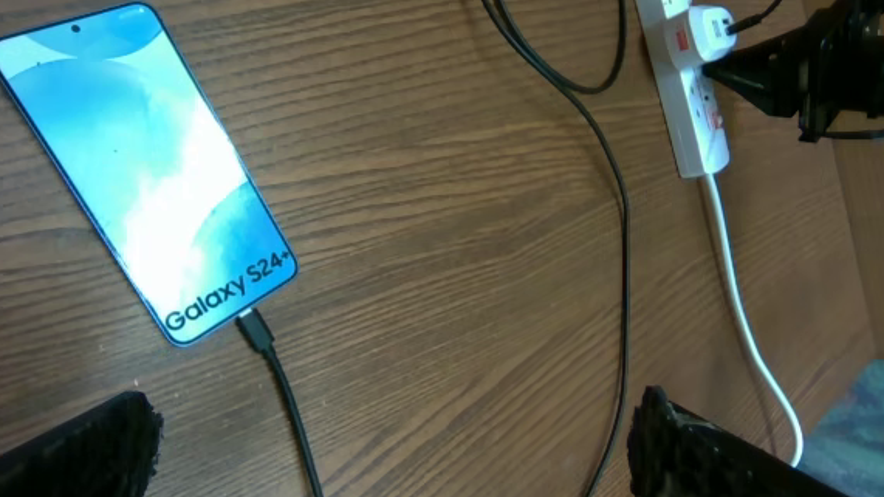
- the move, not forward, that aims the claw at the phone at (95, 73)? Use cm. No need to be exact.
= left 14, up 4
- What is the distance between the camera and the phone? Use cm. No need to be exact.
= 23
